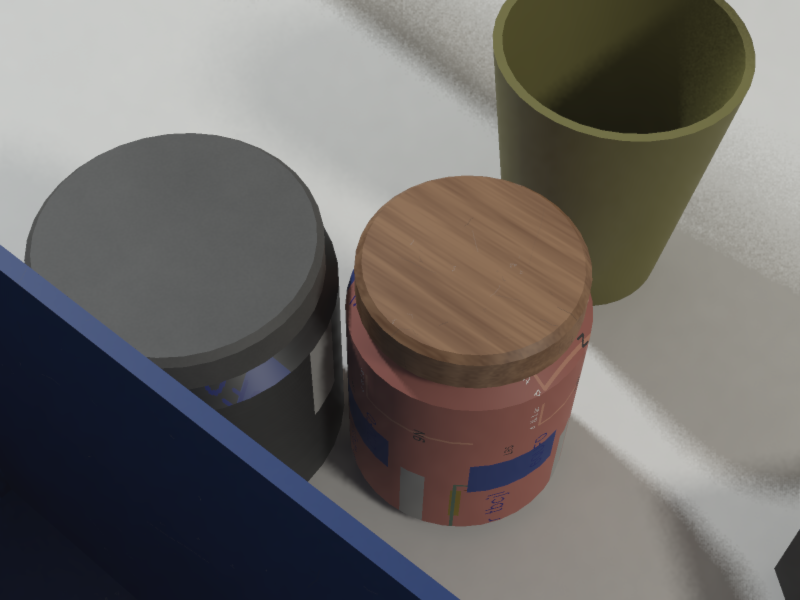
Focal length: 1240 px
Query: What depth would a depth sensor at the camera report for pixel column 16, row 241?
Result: 18.1 inches
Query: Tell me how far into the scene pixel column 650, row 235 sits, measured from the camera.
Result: 16.1 inches
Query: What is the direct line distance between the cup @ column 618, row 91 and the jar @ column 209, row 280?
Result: 7.1 inches
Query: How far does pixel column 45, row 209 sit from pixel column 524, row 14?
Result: 6.4 inches
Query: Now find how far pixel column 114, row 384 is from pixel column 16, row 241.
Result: 9.4 inches
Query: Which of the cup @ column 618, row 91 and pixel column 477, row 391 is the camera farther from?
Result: The cup @ column 618, row 91
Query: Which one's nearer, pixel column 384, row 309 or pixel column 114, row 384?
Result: Pixel column 114, row 384
